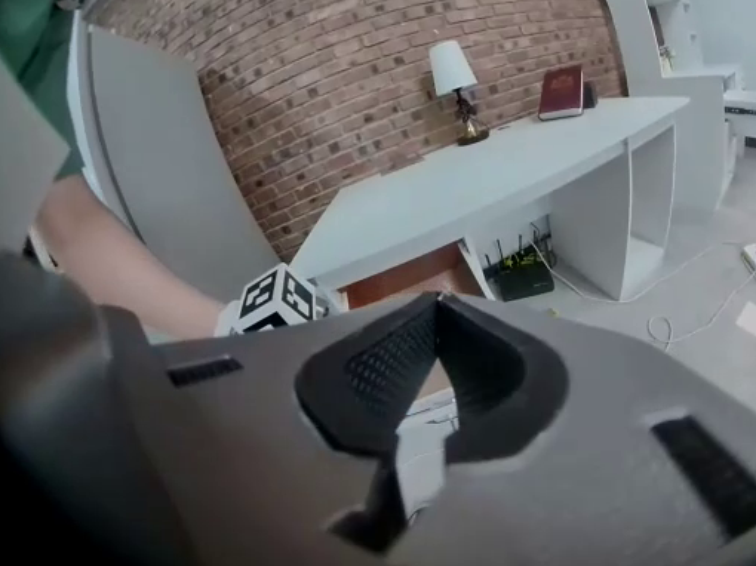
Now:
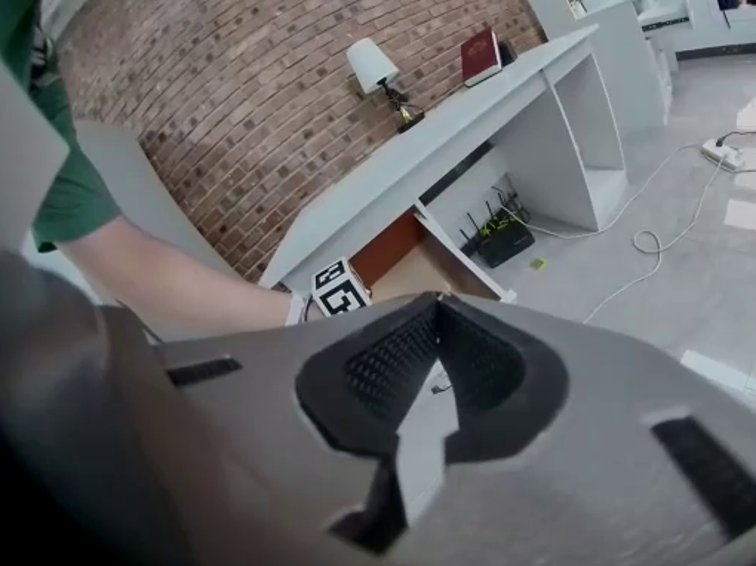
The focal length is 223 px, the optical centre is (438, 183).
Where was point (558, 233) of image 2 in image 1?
[578, 289]
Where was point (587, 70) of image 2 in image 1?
[665, 141]
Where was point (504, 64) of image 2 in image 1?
[585, 108]
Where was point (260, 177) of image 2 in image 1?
[309, 146]
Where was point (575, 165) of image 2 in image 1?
[623, 231]
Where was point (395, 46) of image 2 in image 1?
[477, 54]
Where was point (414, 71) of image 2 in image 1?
[489, 85]
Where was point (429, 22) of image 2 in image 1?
[517, 39]
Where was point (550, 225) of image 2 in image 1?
[574, 279]
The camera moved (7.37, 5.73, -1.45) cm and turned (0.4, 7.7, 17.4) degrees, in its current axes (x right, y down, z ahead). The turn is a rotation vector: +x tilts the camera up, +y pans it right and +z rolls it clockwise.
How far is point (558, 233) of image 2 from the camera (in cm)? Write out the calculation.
In image 1: (578, 289)
Lens distortion: too large to triangulate
Estimated depth ~ 94.3 cm
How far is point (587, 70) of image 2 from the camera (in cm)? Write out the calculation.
In image 1: (665, 141)
Lens distortion: too large to triangulate
Estimated depth ~ 71.8 cm
